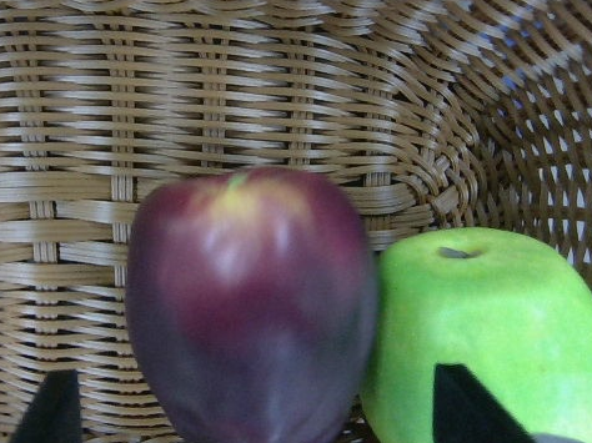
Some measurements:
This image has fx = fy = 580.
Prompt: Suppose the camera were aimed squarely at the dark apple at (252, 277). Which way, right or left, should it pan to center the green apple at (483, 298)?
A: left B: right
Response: B: right

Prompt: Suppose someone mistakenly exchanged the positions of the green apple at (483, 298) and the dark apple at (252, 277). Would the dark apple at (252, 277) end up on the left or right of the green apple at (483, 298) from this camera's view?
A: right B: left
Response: A: right

